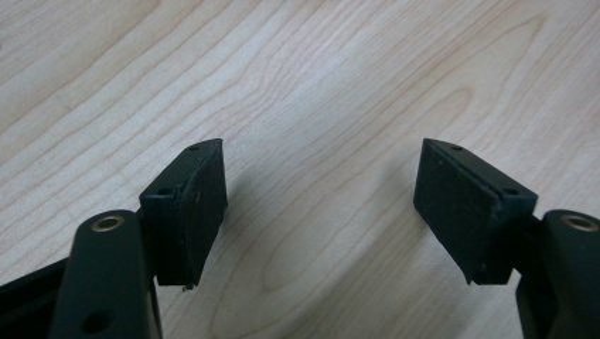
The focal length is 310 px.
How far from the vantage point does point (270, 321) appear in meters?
0.097

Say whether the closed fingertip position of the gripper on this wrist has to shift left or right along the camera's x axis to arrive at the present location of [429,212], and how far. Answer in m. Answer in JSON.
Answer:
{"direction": "right", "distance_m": 0.028}

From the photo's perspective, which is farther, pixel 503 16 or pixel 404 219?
pixel 503 16

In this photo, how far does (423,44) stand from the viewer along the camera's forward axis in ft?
0.410

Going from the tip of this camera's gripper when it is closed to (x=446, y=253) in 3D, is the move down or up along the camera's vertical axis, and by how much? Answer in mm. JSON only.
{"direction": "down", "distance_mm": 20}

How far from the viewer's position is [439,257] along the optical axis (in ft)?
0.333

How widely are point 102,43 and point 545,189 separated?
18.1 cm

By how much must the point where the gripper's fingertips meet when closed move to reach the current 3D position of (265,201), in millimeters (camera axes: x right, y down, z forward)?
(-22, 4, -6)

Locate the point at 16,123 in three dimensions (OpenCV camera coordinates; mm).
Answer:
(-110, -18, 118)

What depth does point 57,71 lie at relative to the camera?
12.5 cm

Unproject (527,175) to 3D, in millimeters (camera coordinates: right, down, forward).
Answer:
(81, 2, 108)

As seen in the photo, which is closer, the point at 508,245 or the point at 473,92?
the point at 508,245

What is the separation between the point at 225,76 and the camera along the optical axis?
0.401 ft

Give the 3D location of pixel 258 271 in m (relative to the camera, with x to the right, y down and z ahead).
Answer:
(-0.014, 0.034, 0.101)

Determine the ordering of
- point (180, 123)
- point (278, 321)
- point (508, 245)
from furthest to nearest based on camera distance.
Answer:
point (180, 123) > point (278, 321) > point (508, 245)

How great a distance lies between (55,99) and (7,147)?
0.080 feet

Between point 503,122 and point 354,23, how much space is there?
2.77 inches

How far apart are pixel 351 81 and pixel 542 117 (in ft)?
0.239

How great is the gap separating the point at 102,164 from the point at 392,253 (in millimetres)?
108

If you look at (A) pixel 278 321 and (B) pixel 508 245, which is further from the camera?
(A) pixel 278 321

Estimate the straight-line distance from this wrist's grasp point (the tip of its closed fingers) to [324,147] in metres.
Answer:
0.016

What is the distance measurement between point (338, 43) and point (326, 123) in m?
0.037

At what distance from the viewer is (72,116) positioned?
0.389 feet

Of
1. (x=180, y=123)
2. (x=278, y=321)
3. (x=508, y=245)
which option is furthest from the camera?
(x=180, y=123)

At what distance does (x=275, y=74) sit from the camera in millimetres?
122

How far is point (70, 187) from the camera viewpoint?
0.110m

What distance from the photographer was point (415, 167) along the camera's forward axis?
0.110 m
